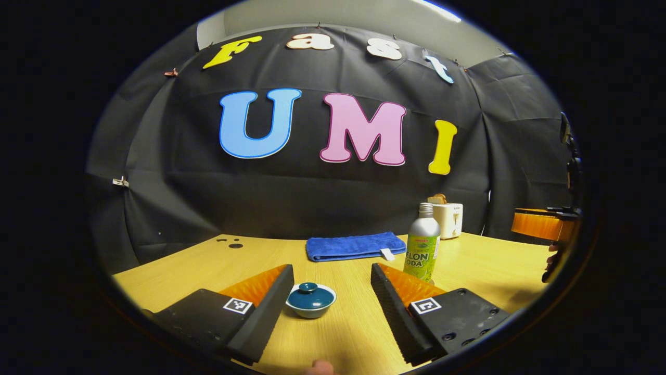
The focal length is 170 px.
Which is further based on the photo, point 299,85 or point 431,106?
point 431,106

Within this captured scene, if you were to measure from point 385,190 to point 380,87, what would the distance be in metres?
0.580

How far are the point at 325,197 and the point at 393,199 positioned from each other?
0.998 ft

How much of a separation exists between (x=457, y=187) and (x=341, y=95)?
0.796 metres

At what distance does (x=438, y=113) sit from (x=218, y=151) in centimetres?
109.0

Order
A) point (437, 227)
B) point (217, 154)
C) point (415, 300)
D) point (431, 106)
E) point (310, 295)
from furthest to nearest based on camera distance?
point (431, 106)
point (217, 154)
point (437, 227)
point (310, 295)
point (415, 300)

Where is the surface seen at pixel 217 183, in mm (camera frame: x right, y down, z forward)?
(-499, -40, 574)

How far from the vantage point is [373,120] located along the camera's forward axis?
660 mm

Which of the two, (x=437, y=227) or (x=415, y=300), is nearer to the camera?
(x=415, y=300)

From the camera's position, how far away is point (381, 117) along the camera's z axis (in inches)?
26.17

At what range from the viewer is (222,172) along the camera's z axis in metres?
0.574

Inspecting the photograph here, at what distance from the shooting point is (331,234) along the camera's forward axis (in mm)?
694

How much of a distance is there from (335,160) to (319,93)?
351 mm

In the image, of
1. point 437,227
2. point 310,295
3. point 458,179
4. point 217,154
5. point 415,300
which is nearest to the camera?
point 415,300

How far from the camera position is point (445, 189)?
76.6 centimetres

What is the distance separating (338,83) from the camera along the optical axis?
61.7cm

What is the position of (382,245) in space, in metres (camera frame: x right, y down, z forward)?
(0.151, 0.199, 0.514)

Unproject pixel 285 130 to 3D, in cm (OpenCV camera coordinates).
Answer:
(-20.1, -26.8, 60.0)

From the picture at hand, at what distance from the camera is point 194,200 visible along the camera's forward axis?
1.793ft

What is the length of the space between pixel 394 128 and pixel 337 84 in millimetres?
349

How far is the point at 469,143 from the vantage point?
2.333 feet

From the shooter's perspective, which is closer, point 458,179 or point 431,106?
point 431,106

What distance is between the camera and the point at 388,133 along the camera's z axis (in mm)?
681
